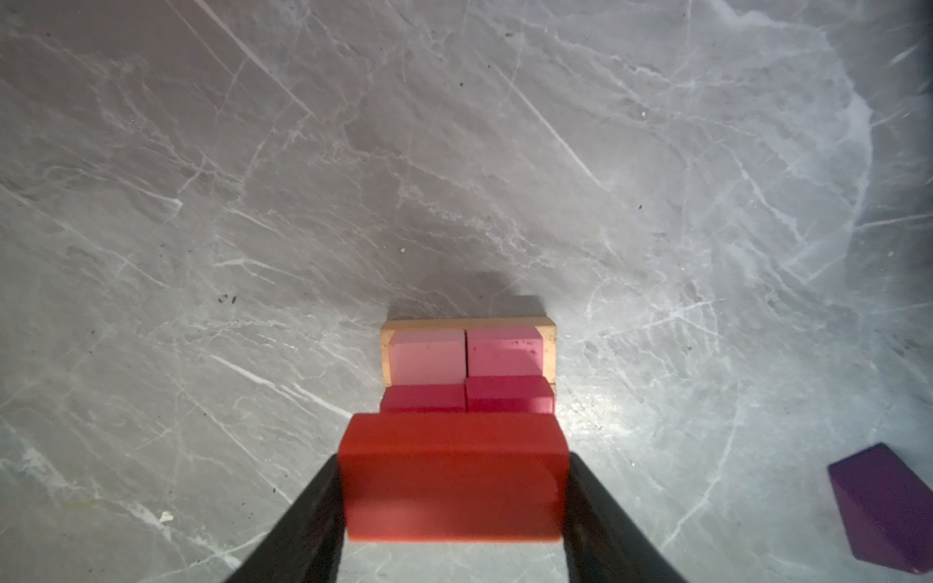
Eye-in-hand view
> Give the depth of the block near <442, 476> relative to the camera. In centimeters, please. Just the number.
8.5
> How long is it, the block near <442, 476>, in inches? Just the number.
2.3
